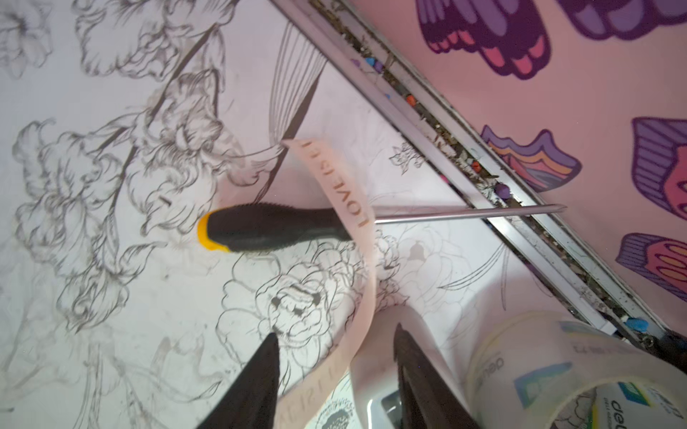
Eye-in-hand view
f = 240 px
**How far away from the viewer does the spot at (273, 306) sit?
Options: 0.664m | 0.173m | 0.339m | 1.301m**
0.173m

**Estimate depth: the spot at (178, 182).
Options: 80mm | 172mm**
172mm

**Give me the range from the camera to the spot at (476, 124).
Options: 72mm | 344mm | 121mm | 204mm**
204mm

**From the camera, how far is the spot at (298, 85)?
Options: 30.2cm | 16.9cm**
16.9cm

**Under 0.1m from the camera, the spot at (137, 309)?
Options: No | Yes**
No

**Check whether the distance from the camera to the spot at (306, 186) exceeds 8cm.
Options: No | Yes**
Yes

